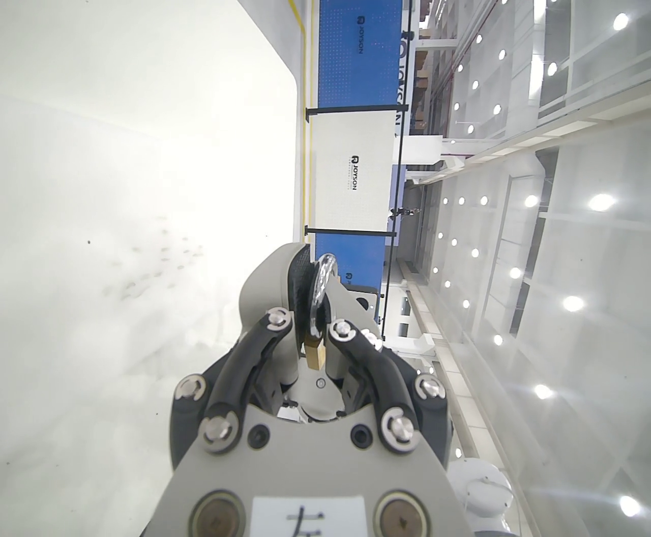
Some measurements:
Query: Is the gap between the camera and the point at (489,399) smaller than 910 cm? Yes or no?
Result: yes
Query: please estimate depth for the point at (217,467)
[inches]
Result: 2.1
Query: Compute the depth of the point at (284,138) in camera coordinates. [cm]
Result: 50.0
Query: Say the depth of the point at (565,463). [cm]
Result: 294.7
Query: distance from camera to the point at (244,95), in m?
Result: 0.335
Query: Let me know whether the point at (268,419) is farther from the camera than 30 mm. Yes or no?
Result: yes
